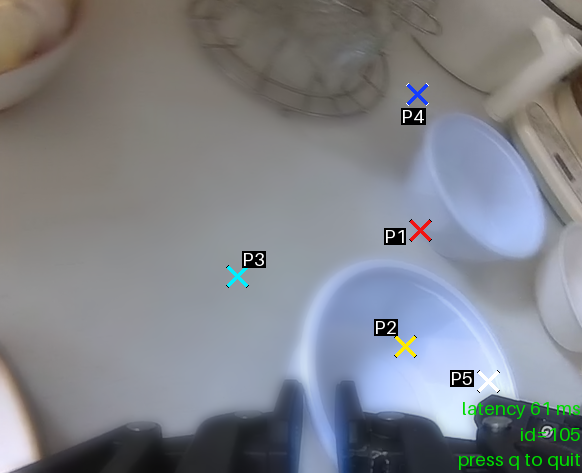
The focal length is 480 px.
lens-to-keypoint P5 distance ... 0.21 m
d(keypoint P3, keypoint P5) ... 0.14 m
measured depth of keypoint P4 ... 0.41 m
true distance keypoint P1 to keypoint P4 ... 0.15 m
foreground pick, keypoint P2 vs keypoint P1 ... keypoint P2
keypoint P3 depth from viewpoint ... 0.26 m
